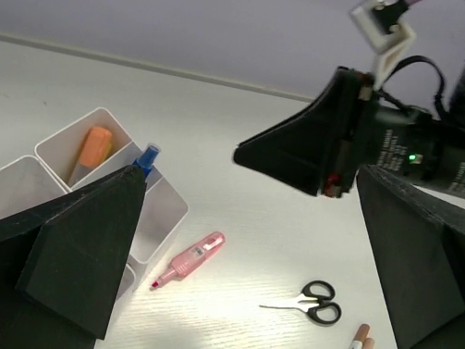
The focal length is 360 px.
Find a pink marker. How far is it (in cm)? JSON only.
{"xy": [184, 263], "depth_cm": 44.4}
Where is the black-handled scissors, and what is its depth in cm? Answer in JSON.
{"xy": [313, 303], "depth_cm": 48.8}
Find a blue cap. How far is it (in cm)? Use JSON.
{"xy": [147, 158], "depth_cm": 40.1}
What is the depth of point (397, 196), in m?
0.107
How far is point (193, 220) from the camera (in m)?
0.505
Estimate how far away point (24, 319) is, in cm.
7.8
